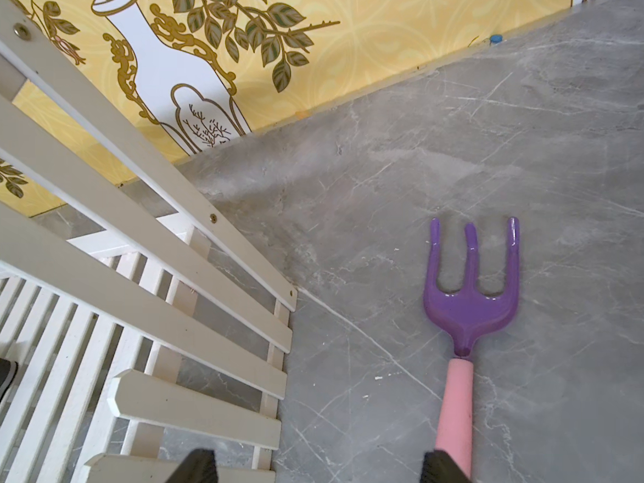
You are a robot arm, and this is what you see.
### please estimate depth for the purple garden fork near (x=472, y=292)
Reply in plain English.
The distance between the lens and the purple garden fork near (x=472, y=292) is 12.0in.

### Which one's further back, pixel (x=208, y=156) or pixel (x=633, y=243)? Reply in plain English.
Depth comparison of pixel (x=208, y=156) and pixel (x=633, y=243): the farther is pixel (x=208, y=156).

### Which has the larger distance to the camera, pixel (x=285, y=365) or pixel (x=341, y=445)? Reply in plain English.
Of pixel (x=285, y=365) and pixel (x=341, y=445), the one sitting further away is pixel (x=285, y=365).

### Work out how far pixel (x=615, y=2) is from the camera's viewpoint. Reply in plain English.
Pixel (x=615, y=2) lies at roughly 16.2in from the camera.

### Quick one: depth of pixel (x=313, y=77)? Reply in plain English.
The picture puts pixel (x=313, y=77) at a depth of 20.4in.

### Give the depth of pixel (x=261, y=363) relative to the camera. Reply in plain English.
From the viewpoint of this photo, pixel (x=261, y=363) is 11.5in away.

